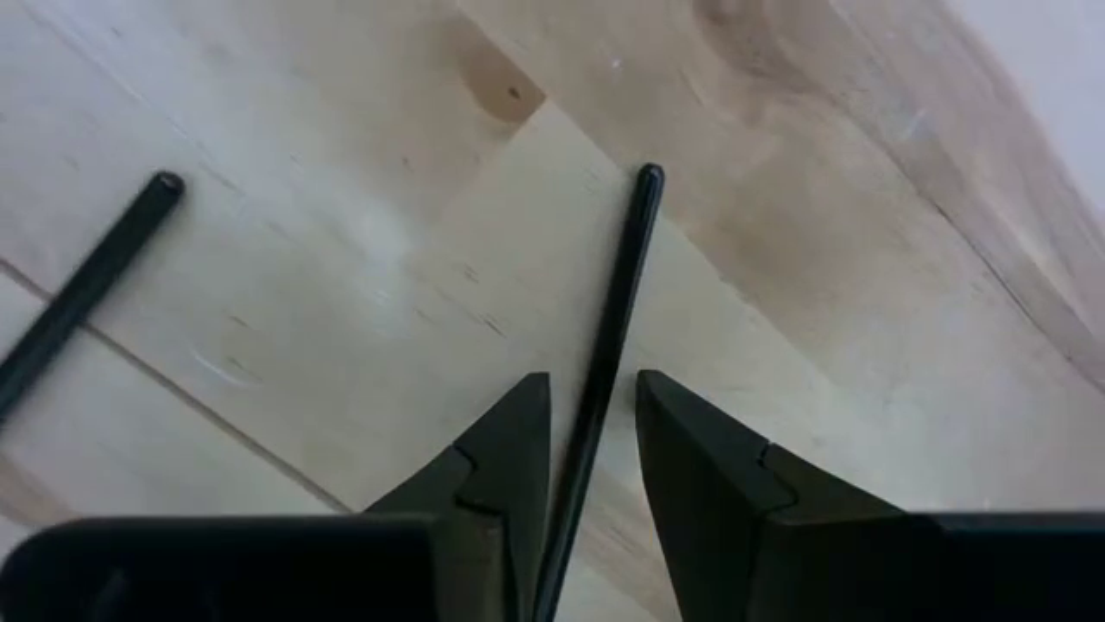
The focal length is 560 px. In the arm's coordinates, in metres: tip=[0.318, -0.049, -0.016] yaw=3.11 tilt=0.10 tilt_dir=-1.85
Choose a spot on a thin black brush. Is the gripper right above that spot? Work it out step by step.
Thin black brush: pixel (625, 275)
Spot straight below the gripper: (605, 401)
Offset right in the picture ≈ 0.004 m
Offset up in the picture ≈ 0.025 m
Picture right, in the arm's axes = (cos(yaw), sin(yaw)) = (cos(3.11), sin(3.11)) = (-1.000, 0.032)
Picture up, in the arm's axes = (-sin(yaw), cos(yaw)) = (-0.032, -1.000)
Move = offset right * picture right + offset up * picture up = 0.004 * (-1.000, 0.032) + 0.025 * (-0.032, -1.000) = (-0.005, -0.025) m
Target = tip + move = (0.318, -0.049) + (-0.005, -0.025) = (0.313, -0.074) m
Distance to move = sqrt((-0.005)^2 + (-0.025)^2) = 0.025 m
Lined up (within 0.02 m)? 0.025 >= 0.02, so no
